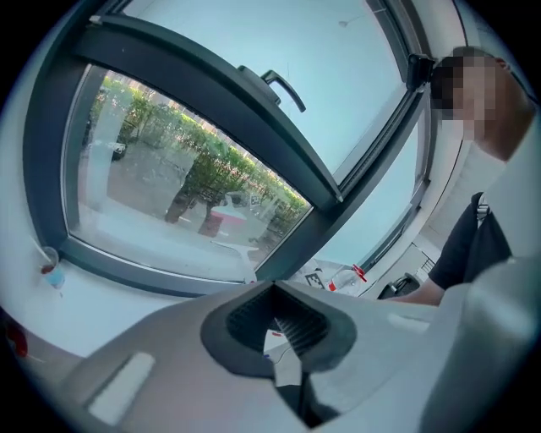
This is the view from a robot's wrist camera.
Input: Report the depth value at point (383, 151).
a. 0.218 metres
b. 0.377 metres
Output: b
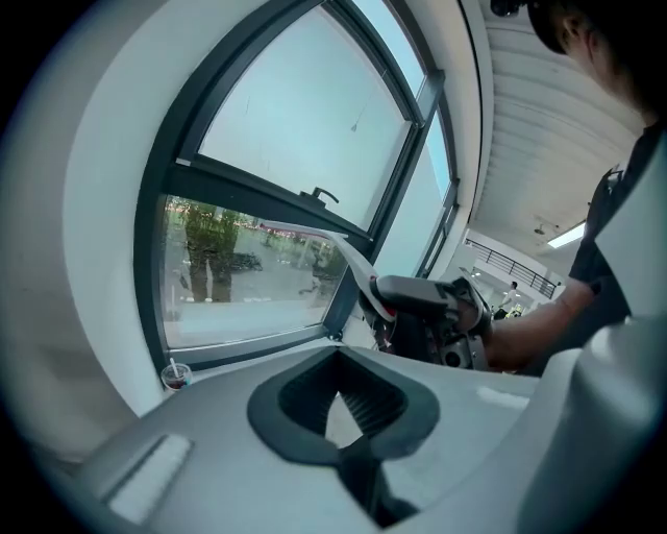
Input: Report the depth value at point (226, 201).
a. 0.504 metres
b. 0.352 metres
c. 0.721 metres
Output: b
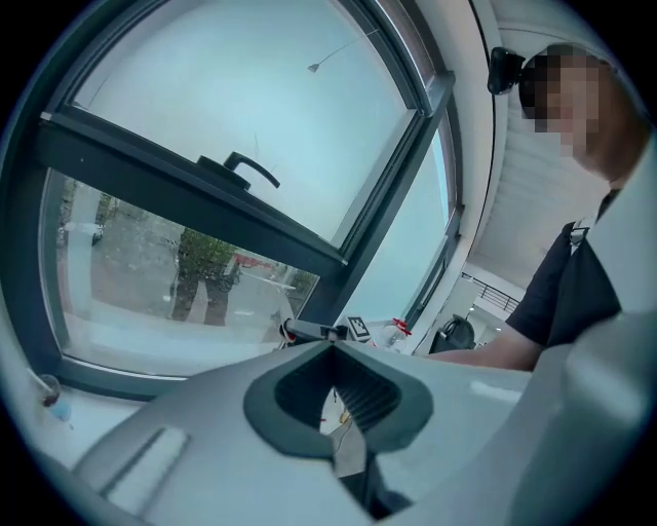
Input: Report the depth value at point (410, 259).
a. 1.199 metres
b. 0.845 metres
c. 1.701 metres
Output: a
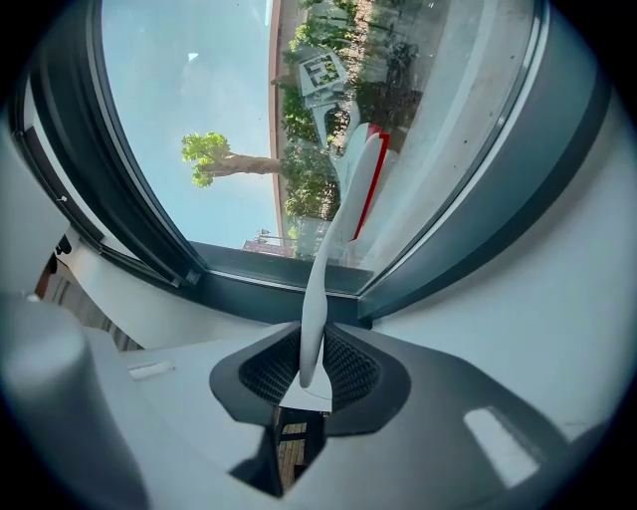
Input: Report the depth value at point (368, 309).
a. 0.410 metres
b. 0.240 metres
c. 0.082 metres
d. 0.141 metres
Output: a
